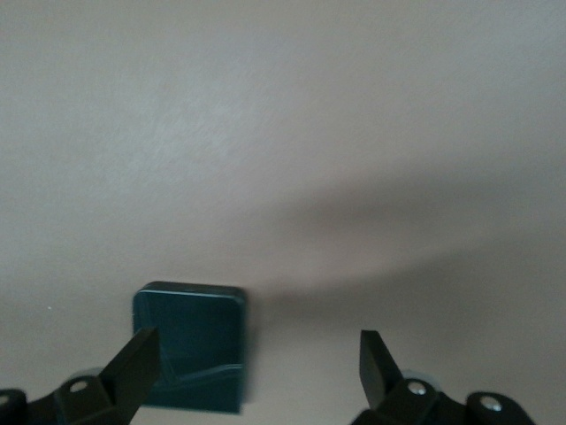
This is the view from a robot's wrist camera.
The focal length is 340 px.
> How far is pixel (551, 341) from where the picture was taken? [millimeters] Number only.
225
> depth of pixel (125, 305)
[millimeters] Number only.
234
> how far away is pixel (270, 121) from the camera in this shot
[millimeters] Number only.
215
